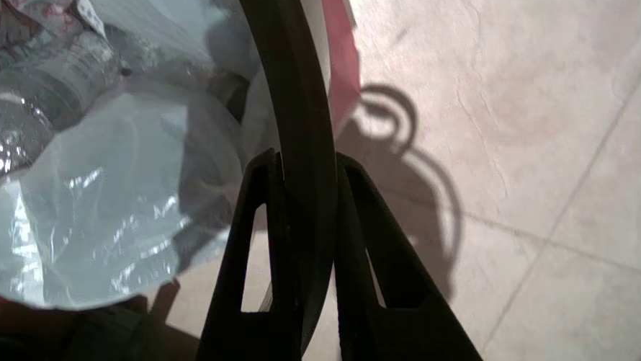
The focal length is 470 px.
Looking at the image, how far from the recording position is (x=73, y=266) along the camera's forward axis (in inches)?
7.48

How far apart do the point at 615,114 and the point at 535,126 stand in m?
0.07

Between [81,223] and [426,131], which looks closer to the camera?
[81,223]

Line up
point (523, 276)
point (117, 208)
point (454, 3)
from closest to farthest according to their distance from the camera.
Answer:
point (117, 208) < point (454, 3) < point (523, 276)

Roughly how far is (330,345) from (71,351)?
0.31m

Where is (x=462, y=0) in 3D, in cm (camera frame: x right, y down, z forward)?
(13.0, -16.8, 44.8)

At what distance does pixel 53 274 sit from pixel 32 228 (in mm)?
22

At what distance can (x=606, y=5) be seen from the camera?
45.2cm

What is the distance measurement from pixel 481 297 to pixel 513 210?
11.2 cm

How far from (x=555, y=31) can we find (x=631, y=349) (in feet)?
1.29

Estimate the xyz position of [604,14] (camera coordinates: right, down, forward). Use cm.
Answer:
(26.0, -15.3, 45.5)

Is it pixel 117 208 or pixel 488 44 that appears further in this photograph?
pixel 488 44

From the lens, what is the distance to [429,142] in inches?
19.49

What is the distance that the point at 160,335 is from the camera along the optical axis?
1.873 ft

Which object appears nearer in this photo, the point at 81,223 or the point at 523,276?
the point at 81,223

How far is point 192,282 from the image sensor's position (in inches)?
21.60

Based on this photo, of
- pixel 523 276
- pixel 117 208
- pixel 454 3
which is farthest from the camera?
pixel 523 276

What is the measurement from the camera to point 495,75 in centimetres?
47.3

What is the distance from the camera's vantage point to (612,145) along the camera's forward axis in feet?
1.64

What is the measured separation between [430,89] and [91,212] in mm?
369

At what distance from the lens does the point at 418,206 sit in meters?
0.52

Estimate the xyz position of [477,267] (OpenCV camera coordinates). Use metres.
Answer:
(0.176, 0.099, 0.546)

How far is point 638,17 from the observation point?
45.7 centimetres
